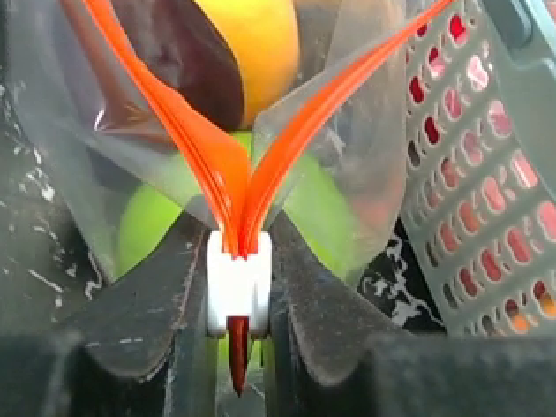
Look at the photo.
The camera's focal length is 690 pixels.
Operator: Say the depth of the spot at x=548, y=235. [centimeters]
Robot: Around 25.7cm
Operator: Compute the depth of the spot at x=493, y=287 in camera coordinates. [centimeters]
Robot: Around 29.8cm
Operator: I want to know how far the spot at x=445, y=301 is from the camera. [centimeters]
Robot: Around 34.1cm
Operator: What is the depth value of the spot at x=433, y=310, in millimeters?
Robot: Around 359mm
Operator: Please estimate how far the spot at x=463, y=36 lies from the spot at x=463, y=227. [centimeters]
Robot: Around 8.3cm
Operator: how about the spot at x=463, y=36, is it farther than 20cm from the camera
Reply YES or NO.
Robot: YES
